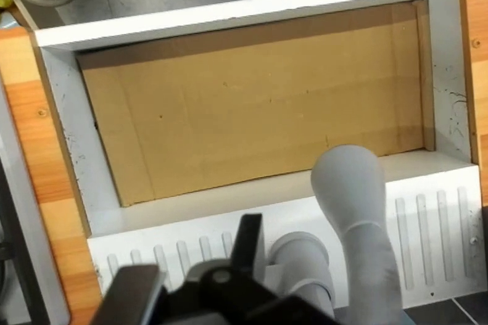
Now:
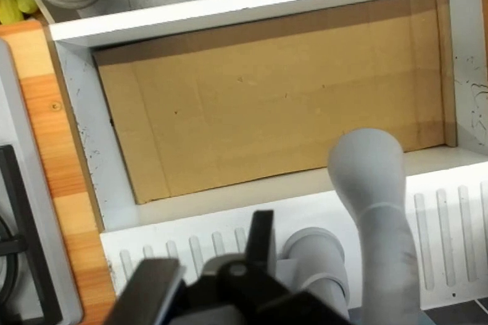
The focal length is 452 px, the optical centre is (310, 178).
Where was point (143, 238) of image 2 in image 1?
[130, 243]
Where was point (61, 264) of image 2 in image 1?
[48, 269]
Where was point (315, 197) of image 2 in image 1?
[301, 202]
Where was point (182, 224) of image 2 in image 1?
[169, 229]
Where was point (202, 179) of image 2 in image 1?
[186, 182]
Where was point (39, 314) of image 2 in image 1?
[26, 319]
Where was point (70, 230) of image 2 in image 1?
[56, 236]
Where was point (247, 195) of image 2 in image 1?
[233, 198]
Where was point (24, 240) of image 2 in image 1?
[11, 247]
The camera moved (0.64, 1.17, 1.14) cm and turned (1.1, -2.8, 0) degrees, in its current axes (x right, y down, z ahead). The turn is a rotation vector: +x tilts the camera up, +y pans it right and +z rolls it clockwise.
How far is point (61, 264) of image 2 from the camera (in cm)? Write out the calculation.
Match in image 1: (48, 269)
Lens distortion: small
Without the rotation = (48, 269) rotated by (-1.1, 2.8, 0) degrees = (76, 276)
Shift in x = 76 - 61 = 15 px
Pixels from centre = 76 - 310 = -234 px
Depth = (focal length * move right - pixels from centre * move ahead) / shift = (452 * 0.64 - (-234) * 1.14) / 15 = (289.28 - (-266.76)) / 15 = 556.04 / 15 = 37.1 cm
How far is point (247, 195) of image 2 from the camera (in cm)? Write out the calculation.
Match in image 1: (233, 198)
Lens distortion: small
Without the rotation = (233, 198) rotated by (-1.1, 2.8, 0) degrees = (255, 207)
Shift in y = 207 - 195 = 12 px
Pixels from centre = 207 - 178 = 29 px
Depth = (focal length * move down - pixels from centre * move ahead) / shift = (452 * 1.17 - 29 * 1.14) / 12 = (528.84 - 33.06) / 12 = 495.78 / 12 = 41.3 cm
